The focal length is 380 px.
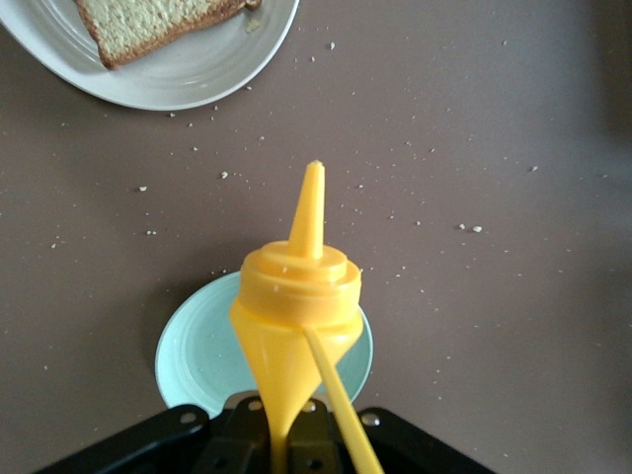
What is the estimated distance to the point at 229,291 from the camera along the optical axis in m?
0.33

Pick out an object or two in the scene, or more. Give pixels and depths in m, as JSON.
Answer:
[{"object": "mint-green plate", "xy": [197, 355], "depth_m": 0.356}, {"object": "yellow squeeze bottle", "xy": [295, 296], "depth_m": 0.106}]

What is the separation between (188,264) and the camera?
330 millimetres

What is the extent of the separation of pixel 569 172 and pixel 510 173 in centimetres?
6.7

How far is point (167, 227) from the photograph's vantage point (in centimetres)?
31.6

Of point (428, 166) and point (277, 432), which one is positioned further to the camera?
point (428, 166)

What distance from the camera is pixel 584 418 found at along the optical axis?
51.2 cm

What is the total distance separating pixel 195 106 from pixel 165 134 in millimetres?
44

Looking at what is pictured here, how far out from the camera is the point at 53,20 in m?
0.25

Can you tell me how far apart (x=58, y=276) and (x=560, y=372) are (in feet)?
1.83

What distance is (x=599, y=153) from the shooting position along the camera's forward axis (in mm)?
373

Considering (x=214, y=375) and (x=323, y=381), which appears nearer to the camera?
(x=323, y=381)

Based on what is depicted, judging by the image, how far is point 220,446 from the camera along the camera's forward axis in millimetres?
91

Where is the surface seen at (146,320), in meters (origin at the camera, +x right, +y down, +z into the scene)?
(-0.154, 0.073, 0.340)

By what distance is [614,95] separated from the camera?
35.4 centimetres

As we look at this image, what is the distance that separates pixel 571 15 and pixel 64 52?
394mm

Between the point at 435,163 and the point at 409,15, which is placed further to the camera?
the point at 435,163

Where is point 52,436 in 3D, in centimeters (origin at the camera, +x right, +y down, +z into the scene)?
(-25.5, 19.0, 36.4)
